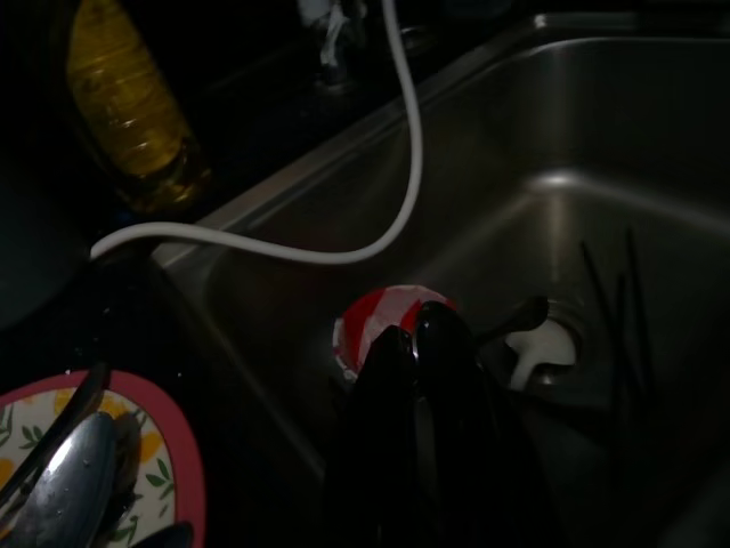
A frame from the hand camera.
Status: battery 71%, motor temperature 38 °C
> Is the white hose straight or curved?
Curved
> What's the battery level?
71%
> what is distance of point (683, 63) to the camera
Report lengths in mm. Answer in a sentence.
It's 454 millimeters away.
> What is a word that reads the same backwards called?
It is called a palindrome.
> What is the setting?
A dimly lit kitchen sink
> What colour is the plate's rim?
The plate's rim is a pinkish red.
